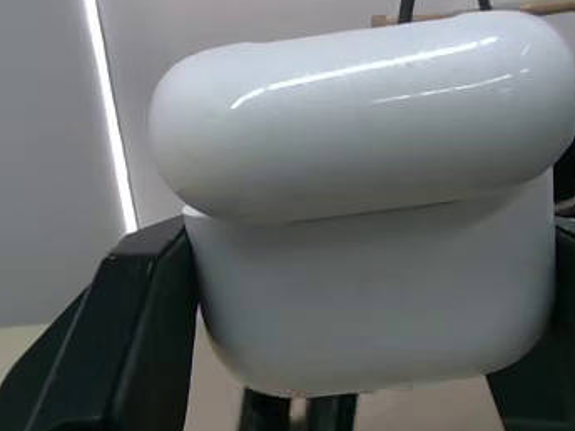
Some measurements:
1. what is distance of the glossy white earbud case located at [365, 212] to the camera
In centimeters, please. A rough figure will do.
Approx. 9cm.
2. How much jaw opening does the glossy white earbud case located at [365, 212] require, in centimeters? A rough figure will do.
Approx. 5cm.
